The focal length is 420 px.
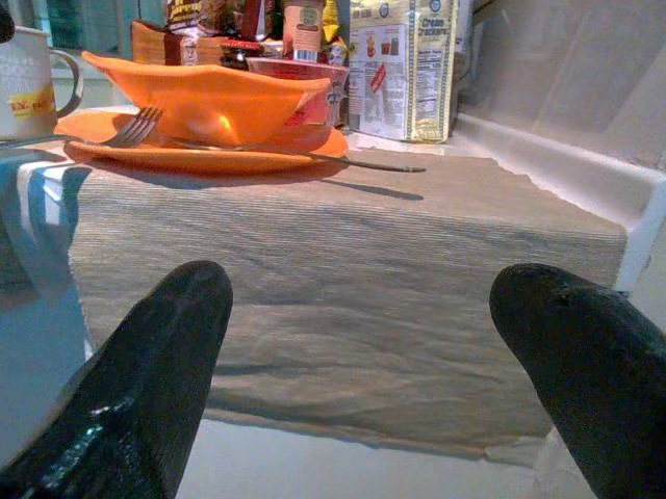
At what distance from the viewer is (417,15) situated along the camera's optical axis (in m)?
0.50

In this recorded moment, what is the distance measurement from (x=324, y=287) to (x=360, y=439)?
0.482ft

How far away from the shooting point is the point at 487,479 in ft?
1.11

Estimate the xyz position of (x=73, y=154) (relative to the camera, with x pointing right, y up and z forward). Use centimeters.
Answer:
(-17.6, 6.0, 28.4)

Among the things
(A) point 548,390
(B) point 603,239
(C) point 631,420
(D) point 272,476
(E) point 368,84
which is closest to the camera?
(C) point 631,420

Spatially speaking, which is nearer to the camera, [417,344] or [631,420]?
[631,420]

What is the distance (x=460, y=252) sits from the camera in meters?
0.25

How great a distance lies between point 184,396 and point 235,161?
0.664 ft

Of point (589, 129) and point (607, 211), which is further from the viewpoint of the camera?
point (589, 129)

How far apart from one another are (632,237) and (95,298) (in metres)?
0.33

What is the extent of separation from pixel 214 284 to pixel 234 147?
0.904 feet

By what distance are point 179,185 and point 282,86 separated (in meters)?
0.12

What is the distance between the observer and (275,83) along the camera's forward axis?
0.31m

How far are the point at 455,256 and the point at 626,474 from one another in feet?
0.62

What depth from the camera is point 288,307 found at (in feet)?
0.90

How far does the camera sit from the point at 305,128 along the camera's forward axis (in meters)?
0.41

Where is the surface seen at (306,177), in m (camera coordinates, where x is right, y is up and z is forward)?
(-0.019, 0.046, 0.292)

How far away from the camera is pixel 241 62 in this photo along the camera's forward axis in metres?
0.59

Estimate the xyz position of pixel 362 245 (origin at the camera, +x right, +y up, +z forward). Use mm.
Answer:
(17, -1, 252)

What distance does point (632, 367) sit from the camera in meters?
0.06

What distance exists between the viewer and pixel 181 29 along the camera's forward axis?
633 mm

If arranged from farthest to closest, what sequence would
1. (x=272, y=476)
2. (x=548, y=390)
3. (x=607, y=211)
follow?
(x=272, y=476)
(x=607, y=211)
(x=548, y=390)

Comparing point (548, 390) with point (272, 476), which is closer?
point (548, 390)
